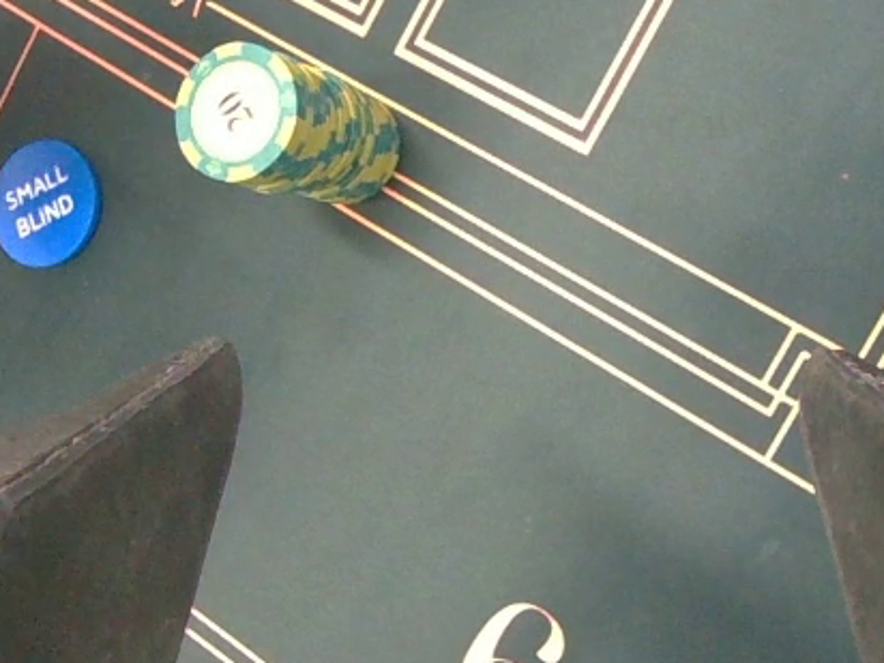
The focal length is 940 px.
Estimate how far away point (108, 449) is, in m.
0.10
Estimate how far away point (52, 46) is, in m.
0.36
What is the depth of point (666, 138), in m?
0.29
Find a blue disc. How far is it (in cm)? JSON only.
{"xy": [46, 187], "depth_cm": 35.4}
